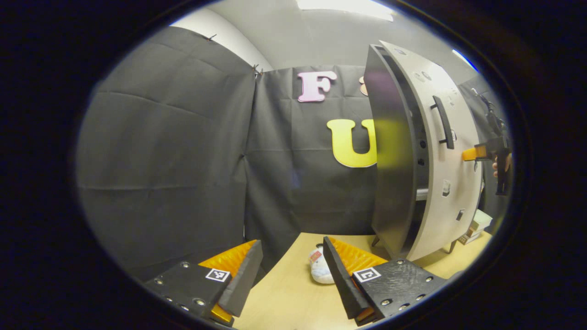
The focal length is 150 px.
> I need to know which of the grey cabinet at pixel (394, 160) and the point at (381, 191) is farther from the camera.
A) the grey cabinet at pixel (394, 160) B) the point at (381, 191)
B)
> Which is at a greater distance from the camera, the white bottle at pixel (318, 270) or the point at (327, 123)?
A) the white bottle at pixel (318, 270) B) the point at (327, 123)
B)
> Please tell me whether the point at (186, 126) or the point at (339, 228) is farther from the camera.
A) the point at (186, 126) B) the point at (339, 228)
B)
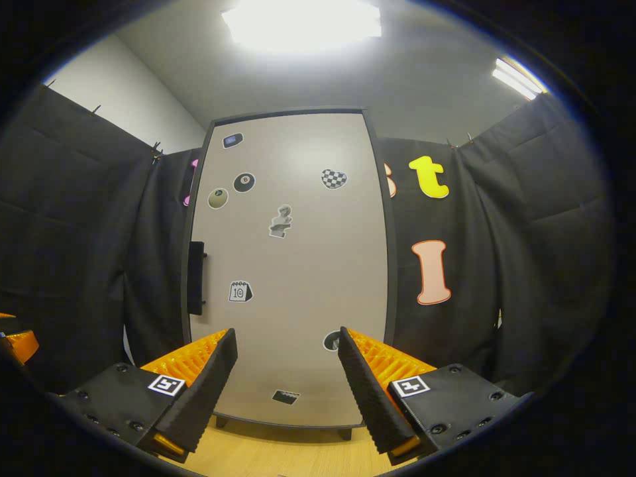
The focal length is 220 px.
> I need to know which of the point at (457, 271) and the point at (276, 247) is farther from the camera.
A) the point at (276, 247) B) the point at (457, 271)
B)
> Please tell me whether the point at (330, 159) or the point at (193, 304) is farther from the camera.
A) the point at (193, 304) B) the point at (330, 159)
B)
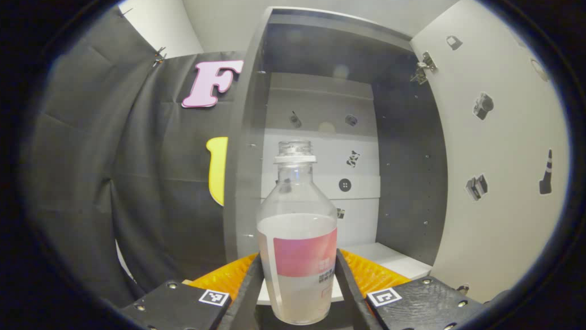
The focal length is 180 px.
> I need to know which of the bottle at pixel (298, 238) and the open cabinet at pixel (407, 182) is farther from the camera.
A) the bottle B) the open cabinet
B)
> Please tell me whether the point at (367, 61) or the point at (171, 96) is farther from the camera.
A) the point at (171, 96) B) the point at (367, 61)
A)
